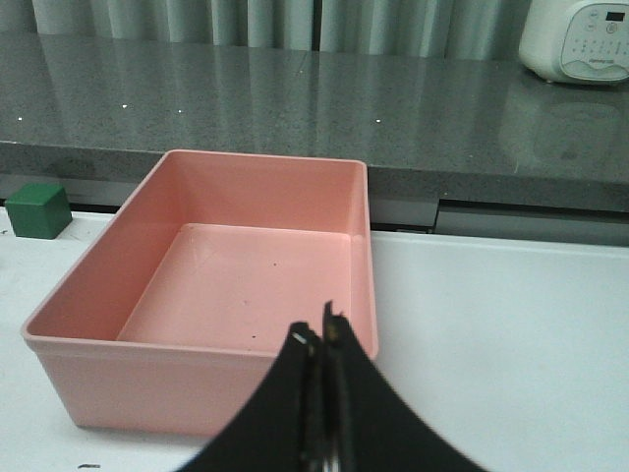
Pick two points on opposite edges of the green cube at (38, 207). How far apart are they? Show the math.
Physical size ≈ 6.6 cm
Edge pixels: (38, 184), (38, 237)
Size in the image = 237 - 184 = 53 px
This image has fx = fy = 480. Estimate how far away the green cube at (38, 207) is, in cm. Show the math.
Distance from the camera = focal length × physical size / size in the image = 480 × 6.6 / 53 = 59.8 cm
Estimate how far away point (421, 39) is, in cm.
113.1
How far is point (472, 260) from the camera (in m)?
0.59
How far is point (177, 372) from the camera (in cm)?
33.0
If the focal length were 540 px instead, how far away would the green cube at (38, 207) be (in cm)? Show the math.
Distance from the camera = focal length × physical size / size in the image = 540 × 6.6 / 53 = 67.2 cm
